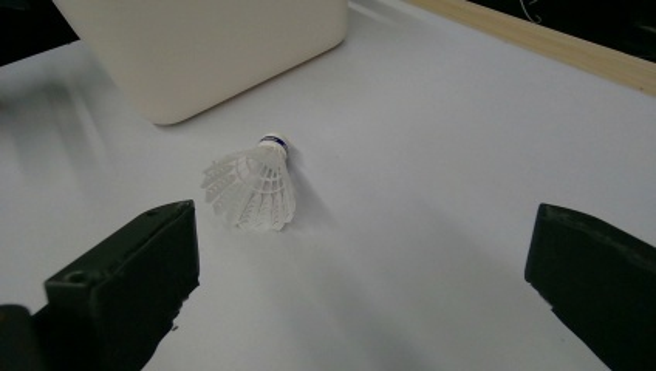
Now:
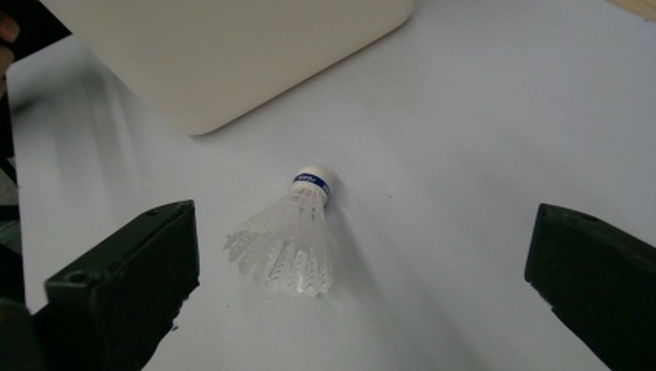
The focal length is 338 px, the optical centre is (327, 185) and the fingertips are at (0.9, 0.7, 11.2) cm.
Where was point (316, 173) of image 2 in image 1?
[277, 135]
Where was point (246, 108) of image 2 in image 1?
[213, 102]
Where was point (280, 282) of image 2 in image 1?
[249, 224]
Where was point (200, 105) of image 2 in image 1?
[173, 93]
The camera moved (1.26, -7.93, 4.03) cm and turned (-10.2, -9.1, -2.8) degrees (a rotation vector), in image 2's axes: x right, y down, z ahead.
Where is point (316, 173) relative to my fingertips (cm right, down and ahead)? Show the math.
Match in image 1: (277, 135)
Lens distortion: small
Corrected for the turn = (277, 135) rotated by (10.2, 9.1, 2.8) degrees = (334, 71)
Disparity in y = 71 - 173 = -102 px
Pixels from centre = 71 - 185 = -114 px
Depth = (focal length * move down - pixels from centre * move ahead) / disparity = (338 * (-7.93) - (-114) * 4.03) / (-102) = (-2680.34 - (-459.42)) / (-102) = -2220.92 / (-102) = 21.8 cm
Right of the camera = (x - centre x) * depth / focal length = (316 - 327) * 21.8 / 338 = -0.7 cm
Down from the camera = (y - centre y) * depth / focal length = (173 - 185) * 21.8 / 338 = -0.8 cm
Offset = (right, down, depth) - fingertips = (-0.7, -0.8, 21.8) - (0.9, 0.7, 11.2) = (-1.6, -1.5, 10.6) cm
Between the fingers? no
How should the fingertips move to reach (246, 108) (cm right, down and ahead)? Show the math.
Match in image 1: (213, 102)
Lens distortion: small
Corrected for the turn = (213, 102) rotated by (10.2, 9.1, 2.8) degrees = (271, 35)
Disparity in y = 35 - 108 = -73 px
Pixels from centre = 35 - 185 = -150 px
Depth = (focal length * move down - pixels from centre * move ahead) / disparity = (338 * (-7.93) - (-150) * 4.03) / (-73) = (-2680.34 - (-604.5)) / (-73) = -2075.84 / (-73) = 28.4 cm
Right of the camera = (x - centre x) * depth / focal length = (246 - 327) * 28.4 / 338 = -6.8 cm
Down from the camera = (y - centre y) * depth / focal length = (108 - 185) * 28.4 / 338 = -6.5 cm
Offset = (right, down, depth) - fingertips = (-6.8, -6.5, 28.4) - (0.9, 0.7, 11.2) = (-7.7, -7.2, 17.2) cm
Between the fingers? no
